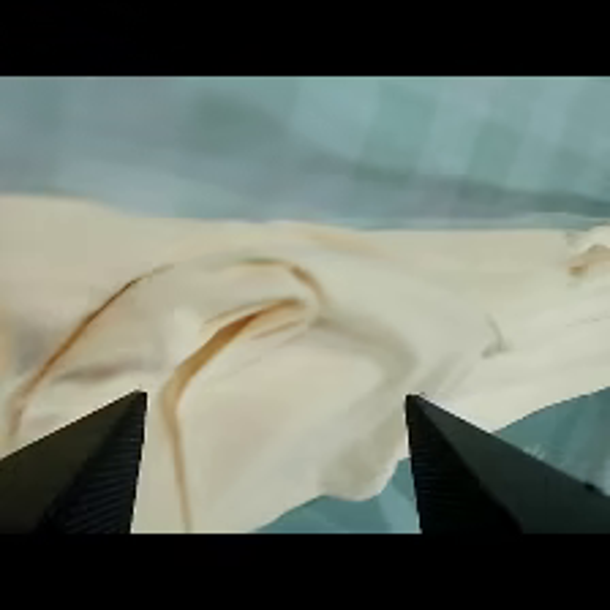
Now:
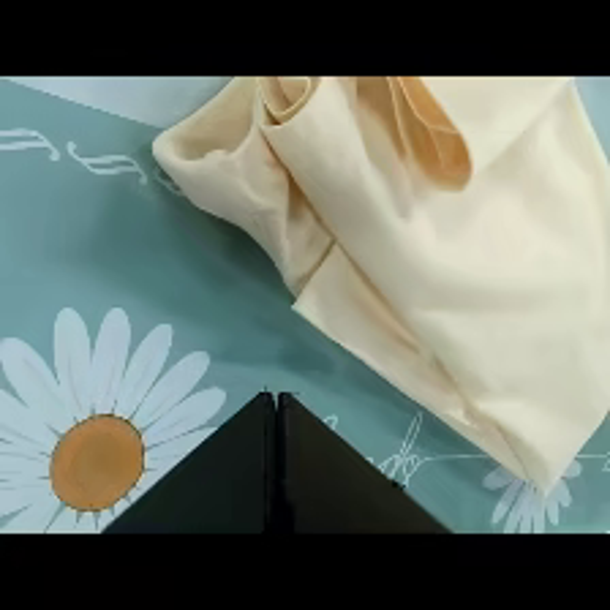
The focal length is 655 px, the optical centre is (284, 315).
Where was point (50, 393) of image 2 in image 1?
out of view
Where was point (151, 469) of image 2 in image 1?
out of view
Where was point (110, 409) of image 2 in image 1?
out of view
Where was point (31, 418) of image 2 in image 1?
out of view
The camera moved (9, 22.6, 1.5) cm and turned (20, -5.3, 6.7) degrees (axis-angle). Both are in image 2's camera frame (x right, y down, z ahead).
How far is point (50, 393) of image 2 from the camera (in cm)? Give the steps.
In image 1: out of view, so can't triangulate
Estimated depth ≈ 23.8 cm
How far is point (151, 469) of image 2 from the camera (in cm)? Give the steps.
In image 1: out of view, so can't triangulate
Estimated depth ≈ 26.5 cm
